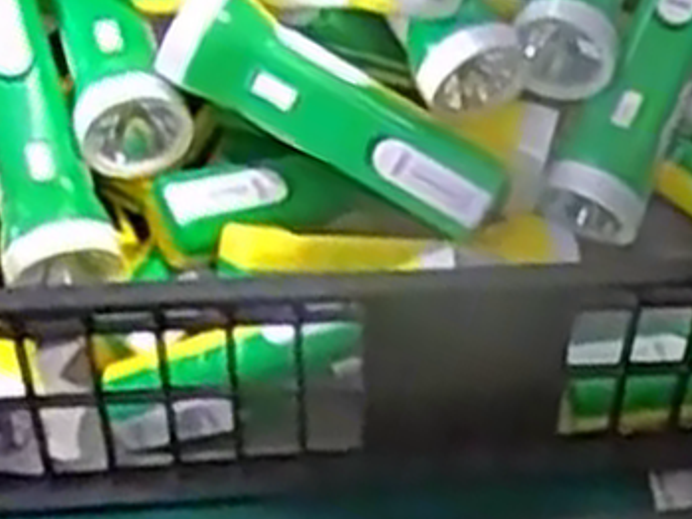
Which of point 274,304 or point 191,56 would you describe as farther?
point 191,56

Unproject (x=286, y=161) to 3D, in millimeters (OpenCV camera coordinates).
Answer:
(-29, -48, 766)

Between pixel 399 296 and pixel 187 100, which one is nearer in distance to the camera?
pixel 399 296

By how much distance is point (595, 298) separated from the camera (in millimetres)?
623

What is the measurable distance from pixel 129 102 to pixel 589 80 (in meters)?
0.220

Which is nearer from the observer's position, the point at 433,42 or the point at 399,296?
the point at 399,296

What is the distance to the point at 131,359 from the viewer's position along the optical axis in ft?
2.328

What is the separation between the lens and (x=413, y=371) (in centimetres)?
65.5

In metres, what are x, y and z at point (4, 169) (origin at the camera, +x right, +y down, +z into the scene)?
(-0.161, -0.043, 0.751)

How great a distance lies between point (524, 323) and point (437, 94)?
0.156 metres

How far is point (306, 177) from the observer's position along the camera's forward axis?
762 millimetres

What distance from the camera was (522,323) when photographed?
2.079 ft

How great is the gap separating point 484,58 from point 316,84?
79mm

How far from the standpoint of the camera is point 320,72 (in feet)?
2.351

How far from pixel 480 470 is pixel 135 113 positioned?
233 millimetres

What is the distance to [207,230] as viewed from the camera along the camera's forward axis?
2.382 ft

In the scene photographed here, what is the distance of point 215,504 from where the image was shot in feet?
2.353

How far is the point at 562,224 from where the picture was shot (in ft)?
2.500

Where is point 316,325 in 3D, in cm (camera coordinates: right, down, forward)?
(-1.2, 2.7, 64.5)

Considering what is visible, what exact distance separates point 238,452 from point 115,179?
15.3 cm

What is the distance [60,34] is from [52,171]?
8.6 cm
